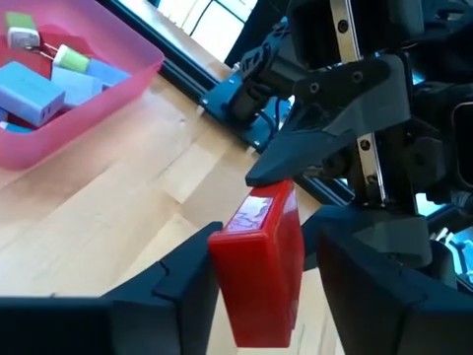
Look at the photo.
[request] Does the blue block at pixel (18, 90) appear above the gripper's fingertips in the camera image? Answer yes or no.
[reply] Yes.
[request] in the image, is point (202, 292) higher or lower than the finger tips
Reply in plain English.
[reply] Point (202, 292) is lower in the image.
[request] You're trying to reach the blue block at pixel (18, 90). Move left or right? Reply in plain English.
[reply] That's left.
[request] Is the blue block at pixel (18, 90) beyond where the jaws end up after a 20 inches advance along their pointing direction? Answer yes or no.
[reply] No
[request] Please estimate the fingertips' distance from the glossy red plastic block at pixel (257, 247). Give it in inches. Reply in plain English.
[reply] Distance is 1.3 inches.
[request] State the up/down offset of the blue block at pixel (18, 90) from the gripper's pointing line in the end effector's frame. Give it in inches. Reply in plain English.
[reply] Just 1.3 inches up.
